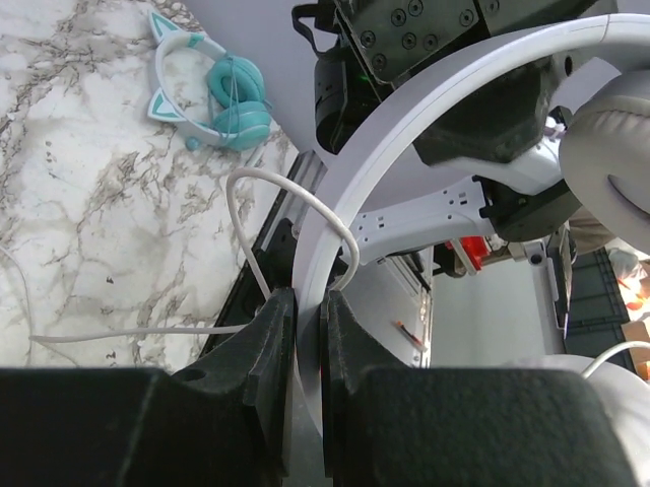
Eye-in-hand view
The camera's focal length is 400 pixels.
Prompt: Tell me the distance between pixel (68, 20) and pixel (210, 210). Give it in centimetres.
Response: 27.9

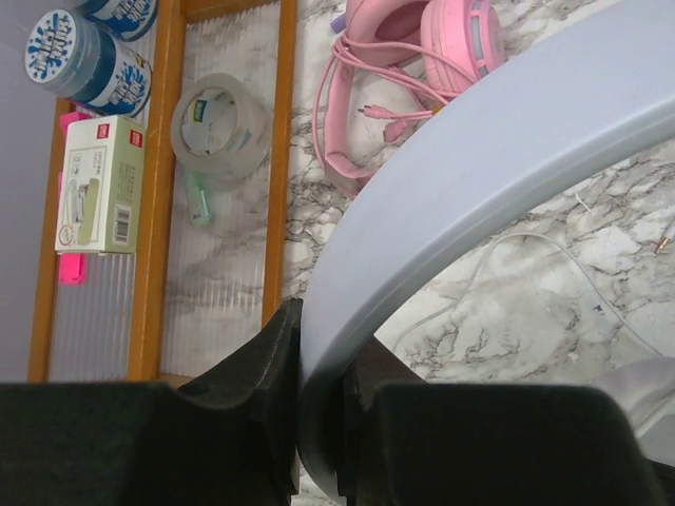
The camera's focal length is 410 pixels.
Prompt: Tell me the distance between pixel (149, 259) and pixel (345, 341). Give it in centimetres.
Response: 30.5

